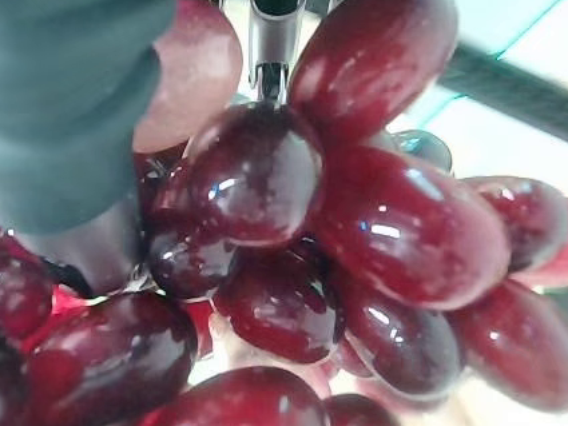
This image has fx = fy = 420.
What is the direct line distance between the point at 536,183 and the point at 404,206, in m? 0.032 meters
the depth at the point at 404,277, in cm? 6.8 centimeters
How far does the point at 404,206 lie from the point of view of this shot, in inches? 2.6 inches
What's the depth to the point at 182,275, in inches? 2.8 inches
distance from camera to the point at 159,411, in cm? 6.8 centimeters
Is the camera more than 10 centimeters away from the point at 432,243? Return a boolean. false
